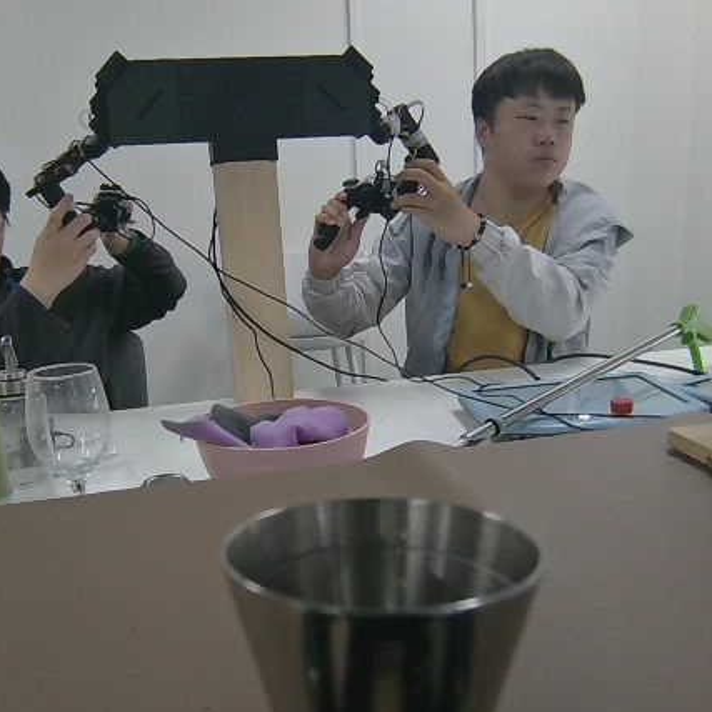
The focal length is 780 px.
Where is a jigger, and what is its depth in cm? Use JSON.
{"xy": [416, 632], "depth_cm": 18.0}
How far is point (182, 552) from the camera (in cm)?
49.7
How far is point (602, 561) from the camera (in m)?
0.462
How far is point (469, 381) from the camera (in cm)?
121.9
